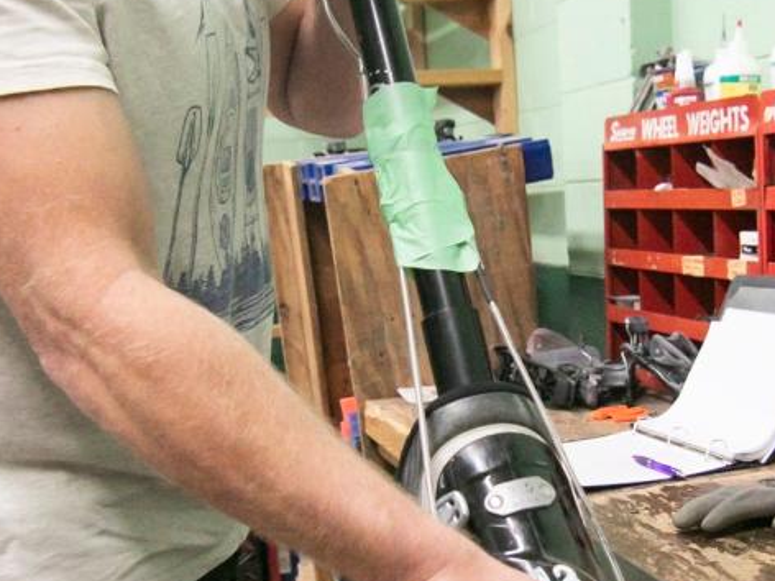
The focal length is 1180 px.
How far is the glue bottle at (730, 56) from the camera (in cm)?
195.9
